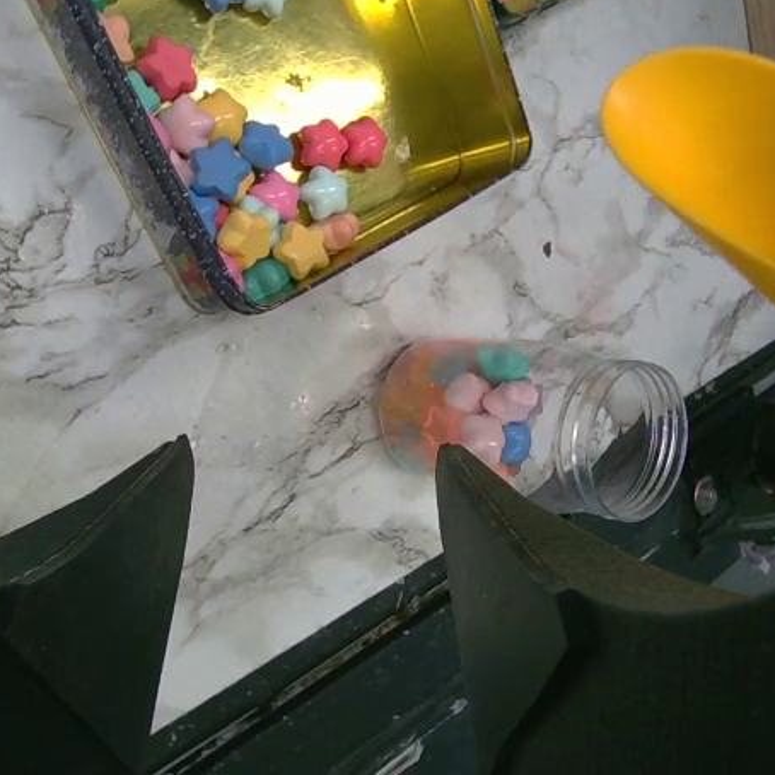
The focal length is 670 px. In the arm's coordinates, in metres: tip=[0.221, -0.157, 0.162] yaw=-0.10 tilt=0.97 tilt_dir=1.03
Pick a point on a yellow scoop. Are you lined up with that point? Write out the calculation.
Yellow scoop: at (765, 159)
Where the gripper would land, going straight down: (133, 409)
Error right in the image ≈ 0.153 m
Error up in the image ≈ 0.085 m
Image right, in the arm's axes = (cos(yaw), sin(yaw)) = (cos(-0.10), sin(-0.10)) = (0.995, -0.100)
Image up, in the arm's axes = (-sin(yaw), cos(yaw)) = (0.100, 0.995)
Move = error right · image right + error up · image up = 0.153 · (0.995, -0.100) + 0.085 · (0.100, 0.995) = (0.161, 0.069) m
Target = tip + move = (0.221, -0.157) + (0.161, 0.069) = (0.382, -0.088) m
Length of the move = √(0.161² + 0.069²) = 0.175 m
Lined up (within 0.02 m)? 0.175 ≥ 0.02, so no
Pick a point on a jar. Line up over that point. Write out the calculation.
Jar: at (571, 424)
Where the gripper would land, going straight down: (133, 409)
Error right in the image ≈ 0.125 m
Error up in the image ≈ -0.003 m
Image right, in the arm's axes = (cos(yaw), sin(yaw)) = (cos(-0.10), sin(-0.10)) = (0.995, -0.100)
Image up, in the arm's axes = (-sin(yaw), cos(yaw)) = (0.100, 0.995)
Move = error right · image right + error up · image up = 0.125 · (0.995, -0.100) + (-0.003) · (0.100, 0.995) = (0.124, -0.015) m
Target = tip + move = (0.221, -0.157) + (0.124, -0.015) = (0.345, -0.172) m
Length of the move = √(0.124² + (-0.015)²) = 0.125 m
Lined up before the move (within 0.02 m)? 0.125 ≥ 0.02, so no
